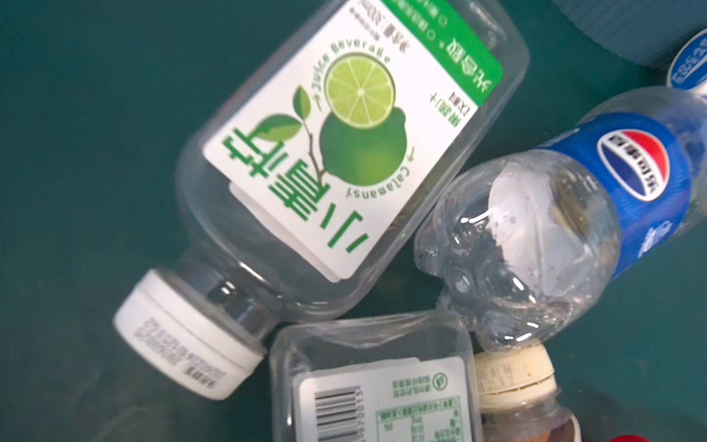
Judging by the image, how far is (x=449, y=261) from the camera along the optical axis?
0.122m

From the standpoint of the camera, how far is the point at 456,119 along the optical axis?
0.413 feet

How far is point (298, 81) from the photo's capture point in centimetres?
11.6

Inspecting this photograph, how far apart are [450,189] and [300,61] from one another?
0.059 meters

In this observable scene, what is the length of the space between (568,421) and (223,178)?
0.473 feet

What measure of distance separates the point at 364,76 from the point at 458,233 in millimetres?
55

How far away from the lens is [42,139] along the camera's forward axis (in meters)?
0.137

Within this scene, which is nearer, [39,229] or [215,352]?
[215,352]

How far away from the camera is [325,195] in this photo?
0.362ft

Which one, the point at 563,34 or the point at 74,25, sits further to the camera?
the point at 563,34

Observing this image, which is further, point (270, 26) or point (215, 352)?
point (270, 26)

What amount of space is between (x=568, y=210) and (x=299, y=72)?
91 millimetres

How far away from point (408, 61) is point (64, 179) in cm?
12.2

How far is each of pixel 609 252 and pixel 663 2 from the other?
13.5 cm

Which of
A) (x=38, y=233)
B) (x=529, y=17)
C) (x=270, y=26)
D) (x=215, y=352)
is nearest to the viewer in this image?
(x=215, y=352)

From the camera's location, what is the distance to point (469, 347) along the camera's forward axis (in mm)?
116

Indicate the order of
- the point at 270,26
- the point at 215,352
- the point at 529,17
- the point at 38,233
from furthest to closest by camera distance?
the point at 529,17 > the point at 270,26 > the point at 38,233 > the point at 215,352

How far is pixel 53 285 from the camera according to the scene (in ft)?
0.416

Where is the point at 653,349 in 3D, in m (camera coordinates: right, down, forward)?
(0.159, 0.063, 0.175)

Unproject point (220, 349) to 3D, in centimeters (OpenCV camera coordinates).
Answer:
(-3.6, 3.3, 9.7)

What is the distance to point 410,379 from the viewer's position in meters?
0.107

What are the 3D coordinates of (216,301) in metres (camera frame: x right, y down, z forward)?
(-0.038, 0.021, 0.101)

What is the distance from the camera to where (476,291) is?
11.7 centimetres
